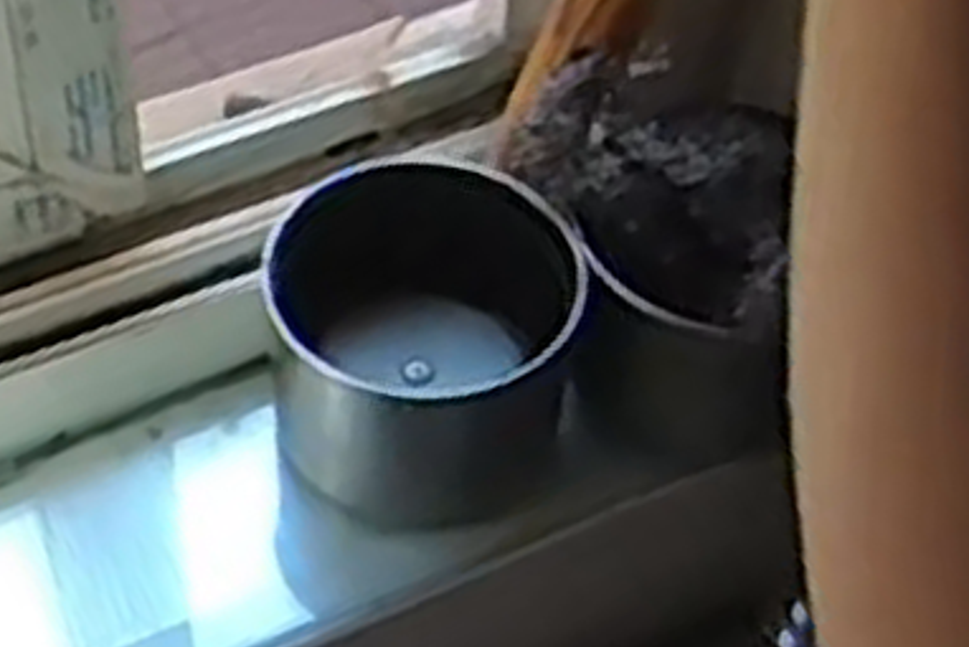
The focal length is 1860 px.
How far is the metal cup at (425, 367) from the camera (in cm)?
62.1
